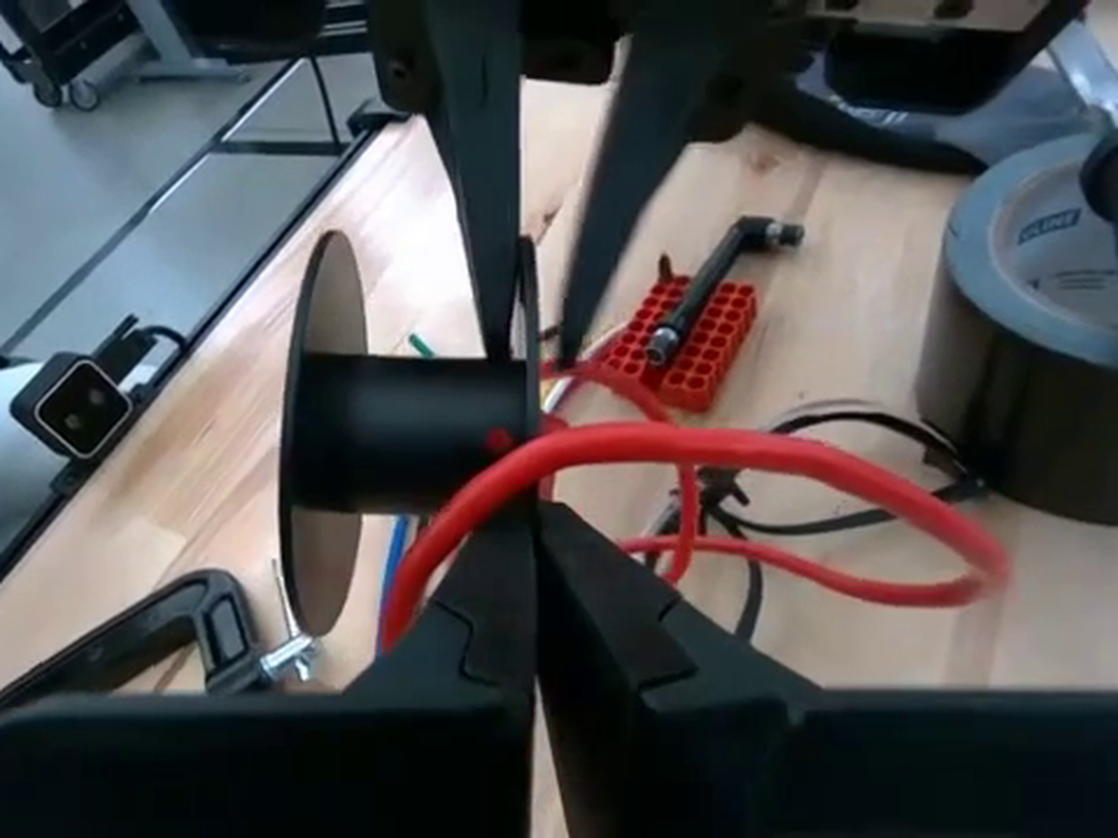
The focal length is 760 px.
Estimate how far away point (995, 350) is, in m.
0.221
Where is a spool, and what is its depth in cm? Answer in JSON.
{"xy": [397, 422], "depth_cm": 11.8}
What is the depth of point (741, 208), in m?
0.386
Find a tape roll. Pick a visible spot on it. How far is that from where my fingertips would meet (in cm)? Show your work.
Where the fingertips would meet: at (521, 541), depth ≈ 10.9 cm
Tape roll: at (1044, 394), depth ≈ 21.5 cm
Ahead = object depth - fingertip depth = 21.5 - 10.9 = 10.6 cm
Right of the fingertips ≈ 16.1 cm
Down from the fingertips ≈ -2.4 cm
Straight-line distance = √(ahead² + right² + down²) = √(10.6² + 16.1² + (-2.4)²) = 19.4 cm
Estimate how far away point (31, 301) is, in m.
2.302
